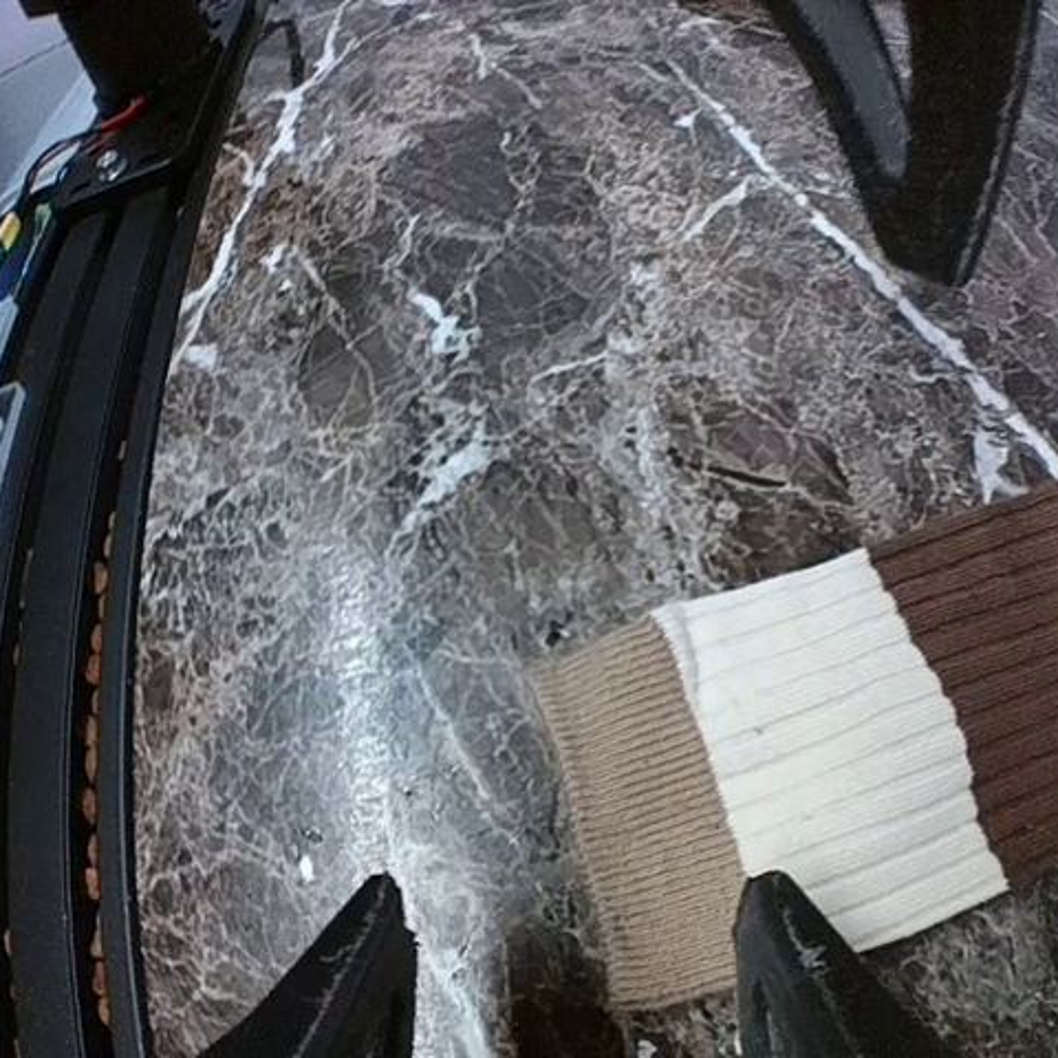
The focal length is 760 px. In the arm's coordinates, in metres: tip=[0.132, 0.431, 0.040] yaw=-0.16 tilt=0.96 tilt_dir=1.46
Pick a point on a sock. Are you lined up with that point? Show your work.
Sock: pixel (900, 726)
Going straight down, the gripper lands at: (591, 915)
Gap right in the image ≈ 0.058 m
Gap up in the image ≈ 0.032 m
Image right, in the arm's axes = (cos(yaw), sin(yaw)) = (cos(-0.16), sin(-0.16)) = (0.987, -0.159)
Image up, in the arm's axes = (-sin(yaw), cos(yaw)) = (0.159, 0.987)
Move = gap right * image right + gap up * image up = 0.058 * (0.987, -0.159) + 0.032 * (0.159, 0.987) = (0.062, 0.022) m
Target = tip + move = (0.132, 0.431) + (0.062, 0.022) = (0.194, 0.453) m
Length of the move = sqrt(0.062^2 + 0.022^2) = 0.066 m
Lined up (within 0.02 m)? 0.066 >= 0.02, so no
